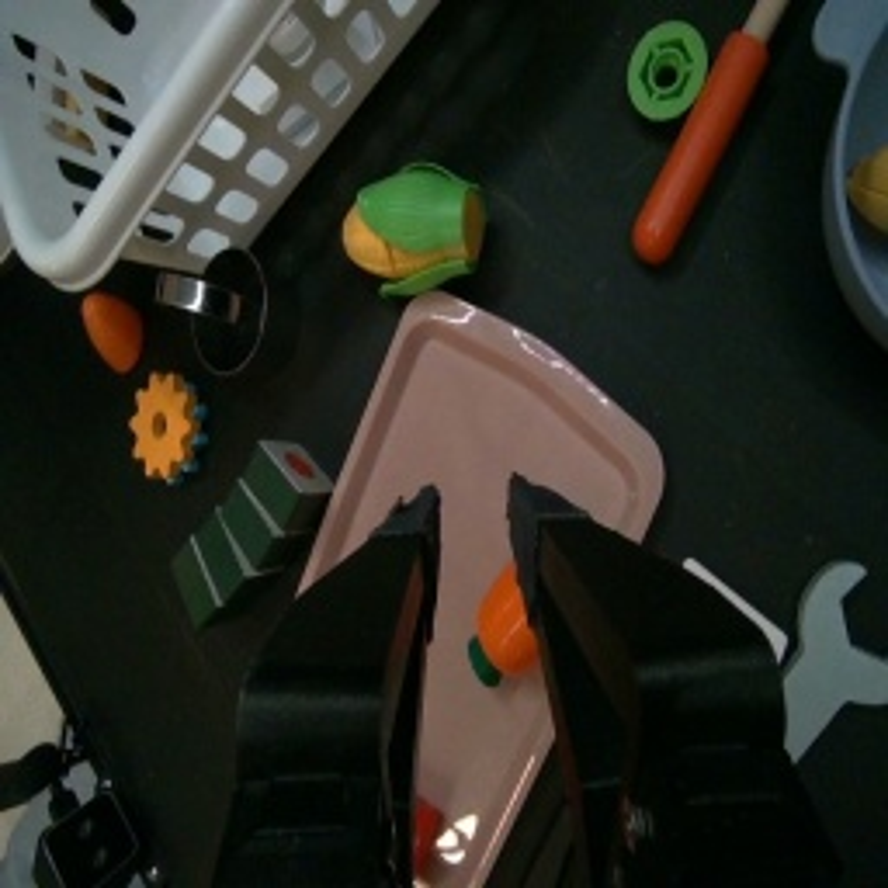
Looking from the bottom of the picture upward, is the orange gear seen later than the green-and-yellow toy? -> No
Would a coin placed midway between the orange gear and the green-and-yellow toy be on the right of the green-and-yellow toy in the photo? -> No
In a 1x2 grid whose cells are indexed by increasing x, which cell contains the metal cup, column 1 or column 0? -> Column 0
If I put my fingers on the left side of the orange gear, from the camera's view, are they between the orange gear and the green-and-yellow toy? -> No
